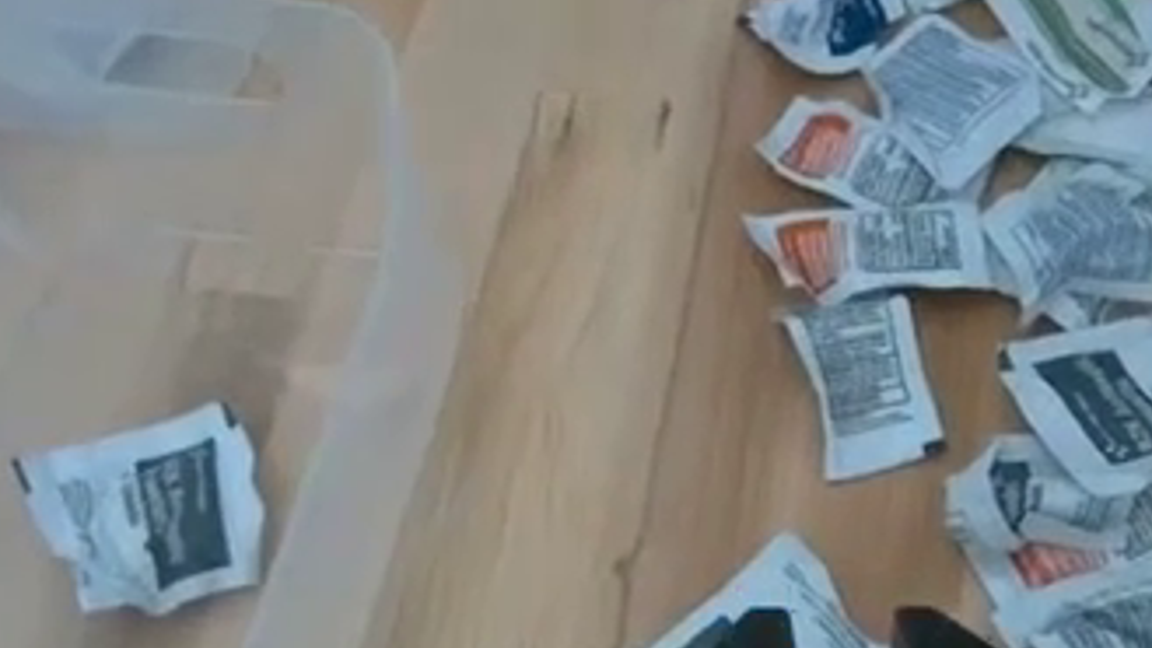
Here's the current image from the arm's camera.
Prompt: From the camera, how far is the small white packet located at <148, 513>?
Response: 27.0 cm

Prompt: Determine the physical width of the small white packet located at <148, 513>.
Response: 4.8 cm

